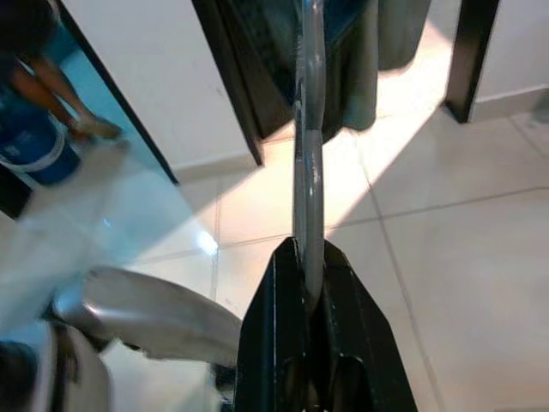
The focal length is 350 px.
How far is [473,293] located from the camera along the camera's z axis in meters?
0.828

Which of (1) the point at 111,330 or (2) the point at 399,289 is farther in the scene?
(2) the point at 399,289

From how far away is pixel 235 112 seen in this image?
109.1 centimetres

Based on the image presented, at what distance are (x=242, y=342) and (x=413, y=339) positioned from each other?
86.7cm

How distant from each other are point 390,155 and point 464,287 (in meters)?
0.474

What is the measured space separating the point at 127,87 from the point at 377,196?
2.666ft

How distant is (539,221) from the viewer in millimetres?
876

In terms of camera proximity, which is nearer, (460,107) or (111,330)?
(111,330)

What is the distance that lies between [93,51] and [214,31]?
33.1 centimetres

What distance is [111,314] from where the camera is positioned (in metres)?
0.338

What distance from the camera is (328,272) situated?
7.7cm

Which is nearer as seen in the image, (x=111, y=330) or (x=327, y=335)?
(x=327, y=335)

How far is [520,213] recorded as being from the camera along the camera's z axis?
2.955ft

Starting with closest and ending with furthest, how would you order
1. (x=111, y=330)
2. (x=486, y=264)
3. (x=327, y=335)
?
(x=327, y=335), (x=111, y=330), (x=486, y=264)

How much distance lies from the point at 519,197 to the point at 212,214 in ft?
2.997

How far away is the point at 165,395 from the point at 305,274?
3.097ft

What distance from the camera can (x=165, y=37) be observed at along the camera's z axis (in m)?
0.912

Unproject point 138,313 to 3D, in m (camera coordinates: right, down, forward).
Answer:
(-0.133, 0.114, 0.359)

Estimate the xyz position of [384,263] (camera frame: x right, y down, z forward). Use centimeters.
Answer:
(31.1, 16.4, 92.3)

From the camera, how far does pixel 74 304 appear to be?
0.329 metres

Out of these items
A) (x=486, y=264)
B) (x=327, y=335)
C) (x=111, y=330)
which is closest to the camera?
(x=327, y=335)

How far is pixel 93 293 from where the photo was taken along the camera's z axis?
340mm

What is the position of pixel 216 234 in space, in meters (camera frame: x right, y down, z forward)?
(-0.168, 0.105, 1.135)
